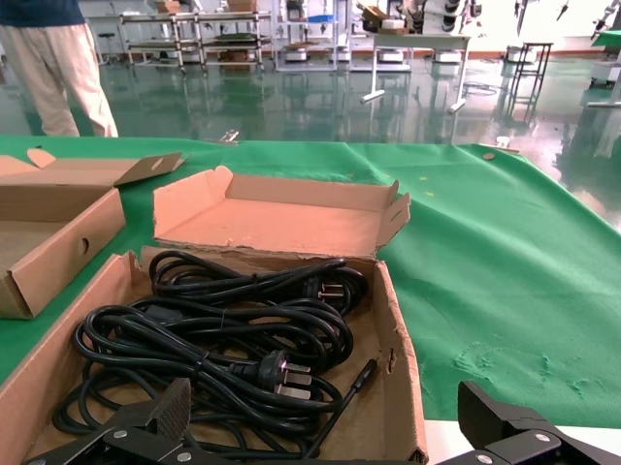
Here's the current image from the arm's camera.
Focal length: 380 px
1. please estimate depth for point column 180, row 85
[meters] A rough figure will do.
3.70
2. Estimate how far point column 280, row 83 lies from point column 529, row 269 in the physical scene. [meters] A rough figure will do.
3.60
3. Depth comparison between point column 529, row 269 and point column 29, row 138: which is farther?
point column 29, row 138
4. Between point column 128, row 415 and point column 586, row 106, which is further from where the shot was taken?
point column 586, row 106
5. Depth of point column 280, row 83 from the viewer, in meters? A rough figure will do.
3.62
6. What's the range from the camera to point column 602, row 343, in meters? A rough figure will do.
0.30
